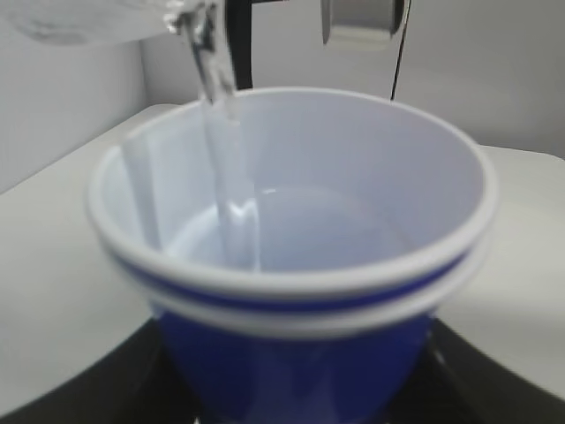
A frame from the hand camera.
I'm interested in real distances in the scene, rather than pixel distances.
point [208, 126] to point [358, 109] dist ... 39 millimetres
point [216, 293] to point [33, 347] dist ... 278 millimetres
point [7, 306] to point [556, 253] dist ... 452 millimetres
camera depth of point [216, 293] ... 65 millimetres
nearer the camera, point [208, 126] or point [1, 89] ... point [208, 126]
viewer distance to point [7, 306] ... 313 millimetres
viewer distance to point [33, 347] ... 284 millimetres
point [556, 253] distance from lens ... 396 millimetres
